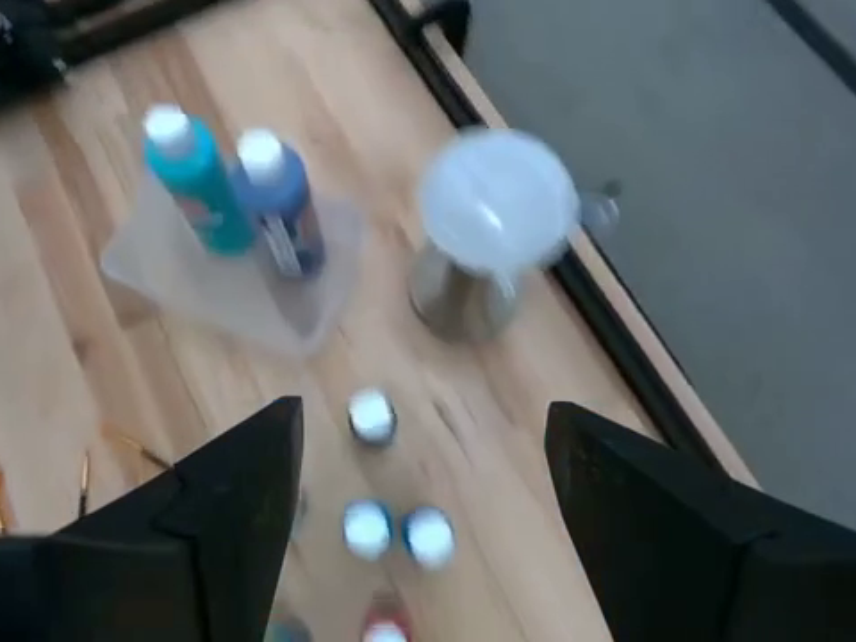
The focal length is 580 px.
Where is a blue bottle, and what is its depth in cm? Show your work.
Location: (181, 150)
Edge pixels: (174, 196), (221, 164)
Span in pixels = √((221 - 174)² + (196 - 164)²) = 57 px
Physical span ≈ 4.1 cm
Depth = focal length · physical span / span in pixels = 580 · 4.1 / 57 = 41.7 cm
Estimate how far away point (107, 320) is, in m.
0.51
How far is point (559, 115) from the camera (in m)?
1.57
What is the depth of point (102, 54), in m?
0.60
